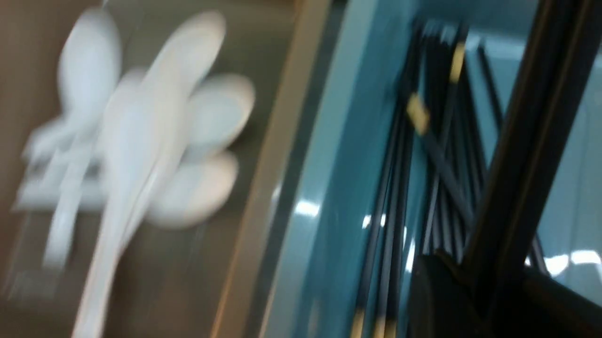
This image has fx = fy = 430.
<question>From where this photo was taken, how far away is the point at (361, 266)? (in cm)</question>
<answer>26.6</answer>
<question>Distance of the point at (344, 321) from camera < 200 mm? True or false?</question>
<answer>false</answer>
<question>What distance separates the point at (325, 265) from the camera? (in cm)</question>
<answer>23.3</answer>
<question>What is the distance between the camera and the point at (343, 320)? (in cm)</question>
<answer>25.5</answer>
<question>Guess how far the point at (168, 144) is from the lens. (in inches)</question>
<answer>10.4</answer>
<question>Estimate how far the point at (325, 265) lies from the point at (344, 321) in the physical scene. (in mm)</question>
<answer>46</answer>
